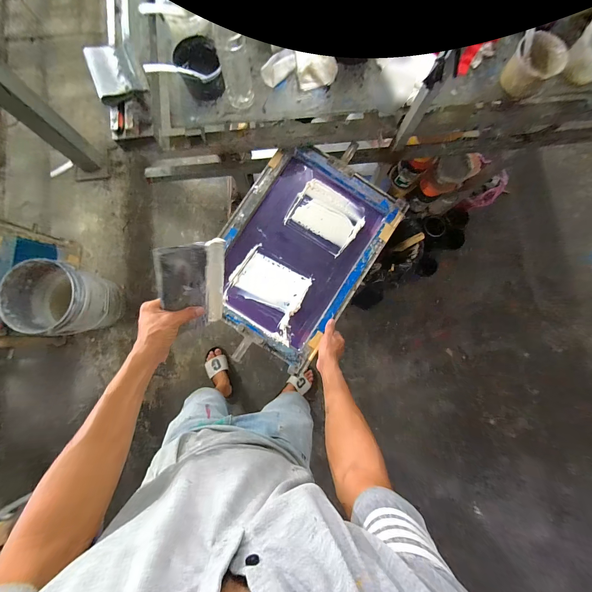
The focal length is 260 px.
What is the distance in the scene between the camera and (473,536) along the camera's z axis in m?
1.23

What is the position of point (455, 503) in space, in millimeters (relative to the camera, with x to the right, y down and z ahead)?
(753, 978, 1245)

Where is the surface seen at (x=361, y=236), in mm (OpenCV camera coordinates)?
(186, -171, 753)

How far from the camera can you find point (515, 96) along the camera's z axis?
2.109 ft

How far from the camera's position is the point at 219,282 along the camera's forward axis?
0.52 m

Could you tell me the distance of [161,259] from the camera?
415 mm

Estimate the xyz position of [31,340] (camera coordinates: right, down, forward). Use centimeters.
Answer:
(-119.9, 19.9, 119.6)

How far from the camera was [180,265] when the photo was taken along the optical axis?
17.31 inches

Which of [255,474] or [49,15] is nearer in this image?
[255,474]

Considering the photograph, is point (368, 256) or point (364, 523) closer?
point (364, 523)

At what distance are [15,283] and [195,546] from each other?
1.36 m

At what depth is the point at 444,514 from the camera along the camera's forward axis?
123.1 centimetres

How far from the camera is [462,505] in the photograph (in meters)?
1.25

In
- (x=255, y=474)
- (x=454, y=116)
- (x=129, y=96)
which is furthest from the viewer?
(x=454, y=116)

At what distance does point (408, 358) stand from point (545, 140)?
0.99 metres

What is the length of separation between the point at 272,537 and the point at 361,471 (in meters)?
0.21

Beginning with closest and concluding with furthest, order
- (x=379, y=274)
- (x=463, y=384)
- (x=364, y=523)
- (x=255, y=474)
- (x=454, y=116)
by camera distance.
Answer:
(x=364, y=523), (x=255, y=474), (x=454, y=116), (x=379, y=274), (x=463, y=384)

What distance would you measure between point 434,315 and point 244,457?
126.9 cm

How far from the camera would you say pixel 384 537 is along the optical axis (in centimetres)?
27.4

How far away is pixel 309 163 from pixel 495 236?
1494 millimetres

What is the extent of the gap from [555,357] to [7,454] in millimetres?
2701

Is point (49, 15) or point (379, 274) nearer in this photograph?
point (379, 274)

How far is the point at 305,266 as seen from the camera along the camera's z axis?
29.51 inches
